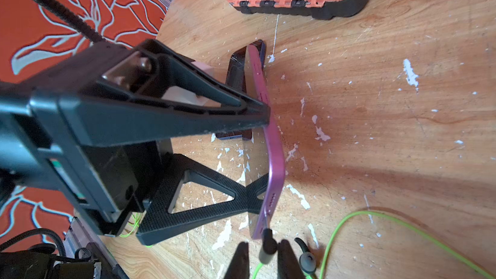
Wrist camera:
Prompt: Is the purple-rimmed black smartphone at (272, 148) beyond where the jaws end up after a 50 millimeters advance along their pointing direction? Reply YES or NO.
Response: NO.

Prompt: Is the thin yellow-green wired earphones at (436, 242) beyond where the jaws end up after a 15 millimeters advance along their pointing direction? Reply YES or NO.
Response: YES.

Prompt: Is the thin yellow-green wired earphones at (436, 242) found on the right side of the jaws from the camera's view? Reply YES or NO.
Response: YES.

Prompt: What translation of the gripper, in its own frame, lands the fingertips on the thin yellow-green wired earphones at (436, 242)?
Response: Right by 112 millimeters; down by 29 millimeters; forward by 28 millimeters.

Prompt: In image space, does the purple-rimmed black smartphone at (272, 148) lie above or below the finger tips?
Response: Above.

